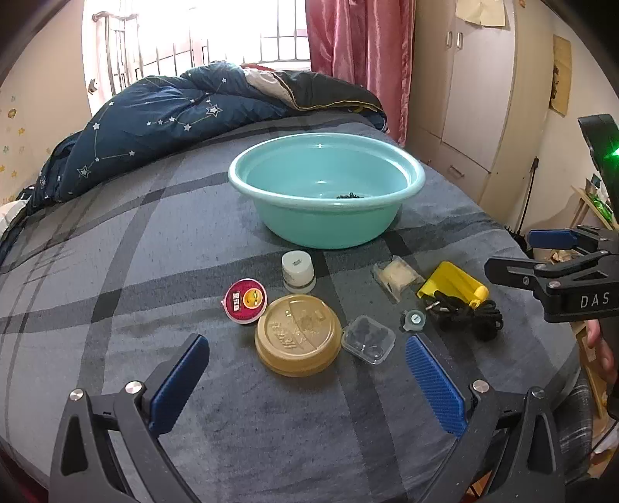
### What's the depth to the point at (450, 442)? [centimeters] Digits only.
13.4

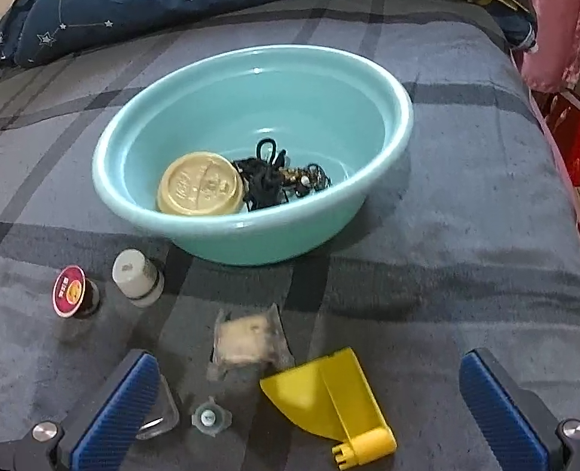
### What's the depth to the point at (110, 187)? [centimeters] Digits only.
24.7

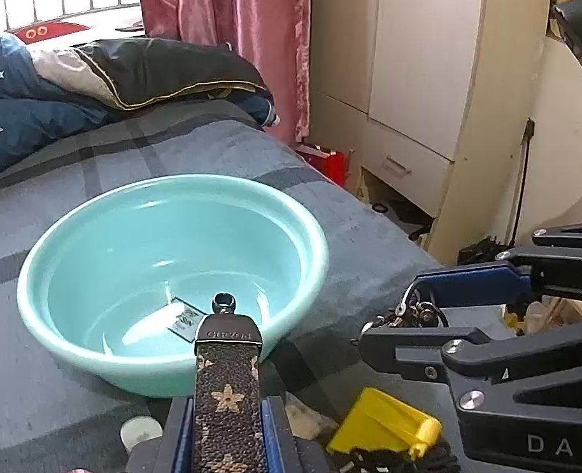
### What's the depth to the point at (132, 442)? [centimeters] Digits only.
23.0

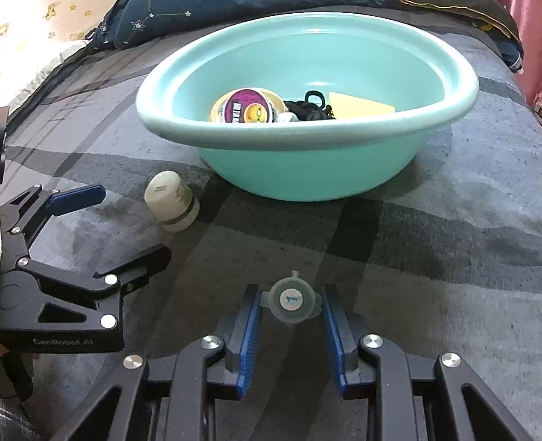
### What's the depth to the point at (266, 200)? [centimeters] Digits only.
19.9

